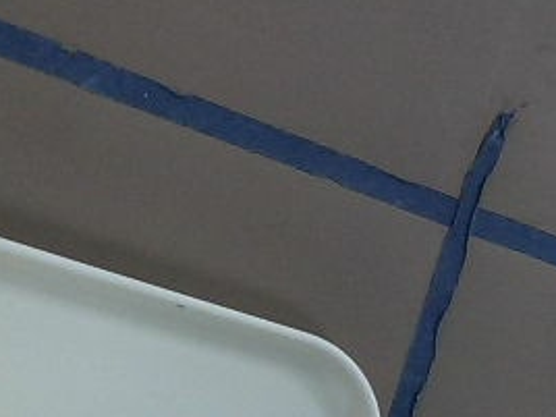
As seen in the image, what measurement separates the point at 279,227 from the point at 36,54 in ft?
0.281

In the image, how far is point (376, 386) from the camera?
31.1 centimetres

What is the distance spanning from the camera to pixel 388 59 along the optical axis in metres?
0.313

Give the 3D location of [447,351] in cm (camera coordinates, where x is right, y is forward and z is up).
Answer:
(5.6, 31.6, -4.8)

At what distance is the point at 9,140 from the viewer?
0.945 ft

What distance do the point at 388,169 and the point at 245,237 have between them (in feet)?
0.170

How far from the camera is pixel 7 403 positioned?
0.284m

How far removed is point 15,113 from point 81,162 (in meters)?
0.022

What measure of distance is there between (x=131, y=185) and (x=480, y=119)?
0.379 ft

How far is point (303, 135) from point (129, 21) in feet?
0.201

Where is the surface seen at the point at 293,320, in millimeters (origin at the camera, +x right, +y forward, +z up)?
(5, 305, -35)

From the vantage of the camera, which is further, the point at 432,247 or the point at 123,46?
the point at 432,247

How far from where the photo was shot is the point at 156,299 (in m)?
0.288

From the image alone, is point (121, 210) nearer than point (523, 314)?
Yes

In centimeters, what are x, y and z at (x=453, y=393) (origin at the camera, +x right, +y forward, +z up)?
(5.8, 31.6, -6.2)

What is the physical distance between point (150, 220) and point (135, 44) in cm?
5.2

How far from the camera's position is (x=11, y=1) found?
0.949 ft

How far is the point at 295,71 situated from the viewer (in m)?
0.307

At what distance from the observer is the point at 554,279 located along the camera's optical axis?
0.325m

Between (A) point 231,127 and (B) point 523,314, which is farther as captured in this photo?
(B) point 523,314

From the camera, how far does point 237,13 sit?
11.92 inches
